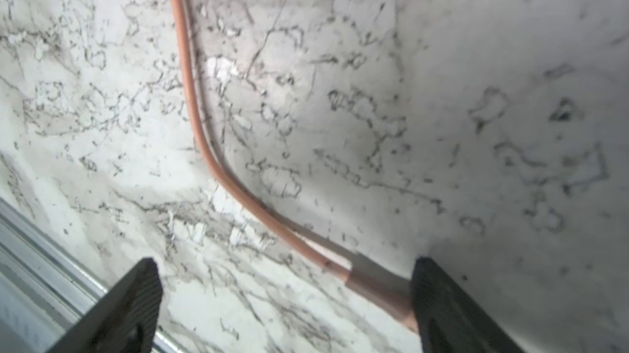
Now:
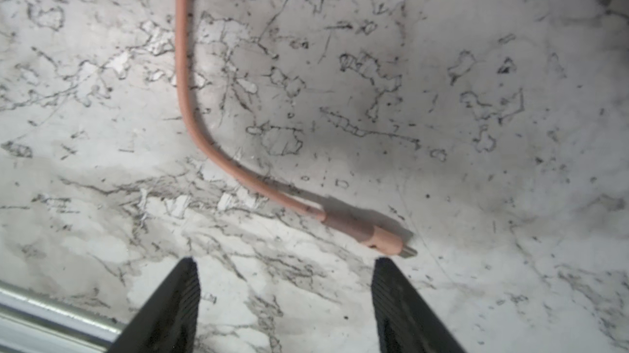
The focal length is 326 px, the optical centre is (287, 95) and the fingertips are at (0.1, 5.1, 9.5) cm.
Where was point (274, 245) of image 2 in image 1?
[286, 293]
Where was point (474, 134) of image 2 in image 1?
[525, 203]
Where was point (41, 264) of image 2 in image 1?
[109, 262]
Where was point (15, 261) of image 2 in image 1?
[94, 255]
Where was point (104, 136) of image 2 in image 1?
[139, 159]
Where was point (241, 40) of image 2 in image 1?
[231, 76]
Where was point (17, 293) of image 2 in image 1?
[97, 282]
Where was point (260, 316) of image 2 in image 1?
out of view
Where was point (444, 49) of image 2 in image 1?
[459, 86]
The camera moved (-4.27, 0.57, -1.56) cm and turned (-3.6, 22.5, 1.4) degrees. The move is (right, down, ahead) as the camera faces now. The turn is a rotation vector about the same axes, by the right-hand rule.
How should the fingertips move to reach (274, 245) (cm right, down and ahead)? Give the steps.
In image 1: (286, 293)
Lens distortion: small
With the camera's turn undone = (286, 293) rotated by (3.6, -22.5, -1.4) degrees = (158, 281)
Parallax in x = 158 - 274 = -116 px
Pixels from centre = 158 - 287 = -129 px
Depth = (focal length * move right - pixels from centre * move ahead) / parallax = (326 * (-4.27) - (-129) * (-1.56)) / (-116) = (-1392.02 - 201.24) / (-116) = -1593.26 / (-116) = 13.7 cm
Right of the camera: about -0.5 cm
Down from the camera: about 5.9 cm
From the fingertips = (right, down, depth) - fingertips = (-0.5, 5.9, 13.7) - (0.1, 5.1, 9.5) = (-0.6, 0.8, 4.2) cm
Between the fingers? no
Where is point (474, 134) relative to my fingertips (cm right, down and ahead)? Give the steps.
In image 1: (525, 203)
Lens distortion: small
With the camera's turn undone = (525, 203) rotated by (3.6, -22.5, -1.4) degrees = (366, 161)
Parallax in x = 366 - 474 = -108 px
Pixels from centre = 366 - 287 = 79 px
Depth = (focal length * move right - pixels from centre * move ahead) / parallax = (326 * (-4.27) - 79 * (-1.56)) / (-108) = (-1392.02 - (-123.24)) / (-108) = -1268.78 / (-108) = 11.7 cm
Right of the camera = (x - centre x) * depth / focal length = (474 - 287) * 11.7 / 326 = 6.7 cm
Down from the camera = (y - centre y) * depth / focal length = (134 - 95) * 11.7 / 326 = 1.4 cm
From the fingertips = (right, down, depth) - fingertips = (6.7, 1.4, 11.7) - (0.1, 5.1, 9.5) = (6.6, -3.7, 2.2) cm
Between the fingers? no
